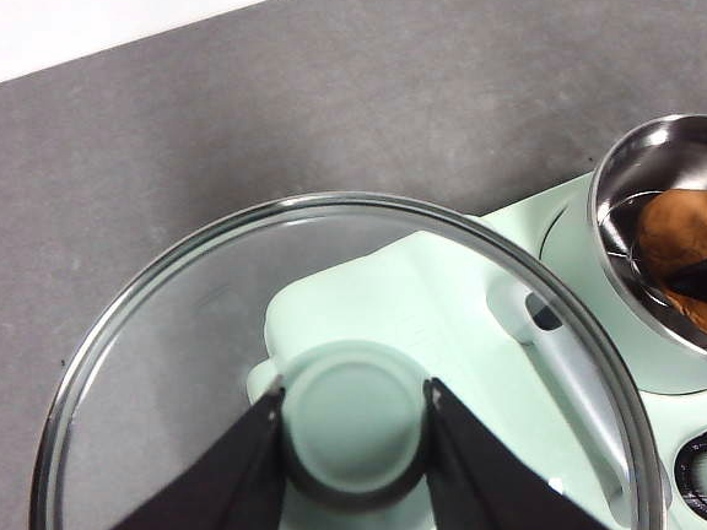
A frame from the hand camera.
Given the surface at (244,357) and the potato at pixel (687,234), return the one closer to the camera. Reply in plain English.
Comparing the surface at (244,357) with the potato at pixel (687,234), the nearer to the camera is the potato at pixel (687,234).
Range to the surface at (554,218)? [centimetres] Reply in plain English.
From where the picture was taken, the surface at (554,218) is about 40.4 cm away.
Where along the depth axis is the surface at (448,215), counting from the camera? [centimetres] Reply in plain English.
The surface at (448,215) lies at roughly 17.6 cm from the camera.
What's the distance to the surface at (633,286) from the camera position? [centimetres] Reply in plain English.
Relative to the camera, the surface at (633,286) sits at a depth of 36.9 cm.
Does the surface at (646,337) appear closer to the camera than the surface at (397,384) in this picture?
No
